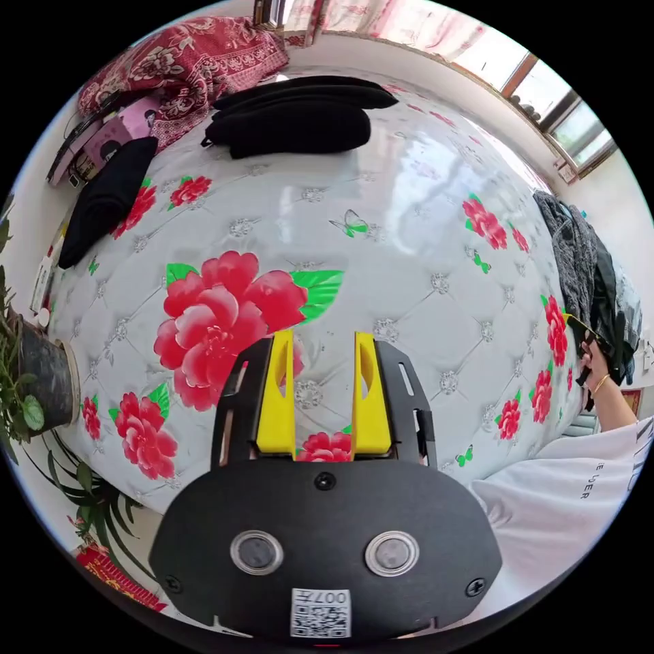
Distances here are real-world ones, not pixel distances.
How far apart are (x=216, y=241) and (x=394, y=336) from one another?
25.5cm

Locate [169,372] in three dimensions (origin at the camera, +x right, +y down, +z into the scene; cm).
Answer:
(-19.0, 4.8, 17.9)

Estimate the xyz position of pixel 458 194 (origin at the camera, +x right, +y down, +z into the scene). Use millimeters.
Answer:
(274, -293, 288)

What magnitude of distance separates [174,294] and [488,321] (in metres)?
0.449

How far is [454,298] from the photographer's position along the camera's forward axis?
0.235 metres

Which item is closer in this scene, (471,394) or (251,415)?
(251,415)

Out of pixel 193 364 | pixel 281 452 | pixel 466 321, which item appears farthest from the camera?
pixel 466 321

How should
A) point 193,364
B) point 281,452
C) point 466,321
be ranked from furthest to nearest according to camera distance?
1. point 466,321
2. point 193,364
3. point 281,452

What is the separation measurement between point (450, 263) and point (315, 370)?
0.248 m

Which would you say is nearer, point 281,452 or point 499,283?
point 281,452

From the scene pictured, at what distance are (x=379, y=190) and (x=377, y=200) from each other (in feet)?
0.099

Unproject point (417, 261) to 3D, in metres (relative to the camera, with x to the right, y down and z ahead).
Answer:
(0.120, -0.097, 0.237)

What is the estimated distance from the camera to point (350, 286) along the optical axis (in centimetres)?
21.9

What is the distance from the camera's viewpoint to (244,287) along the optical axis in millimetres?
204

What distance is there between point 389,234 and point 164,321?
0.318 metres

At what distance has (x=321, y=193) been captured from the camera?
9.47 inches

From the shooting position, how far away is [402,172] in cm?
27.6

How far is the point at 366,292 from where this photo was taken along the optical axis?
0.220 m

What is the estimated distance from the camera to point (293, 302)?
0.208m

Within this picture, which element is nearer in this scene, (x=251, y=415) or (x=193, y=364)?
(x=251, y=415)

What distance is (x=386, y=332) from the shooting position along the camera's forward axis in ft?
0.702

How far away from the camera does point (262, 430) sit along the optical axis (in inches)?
2.54
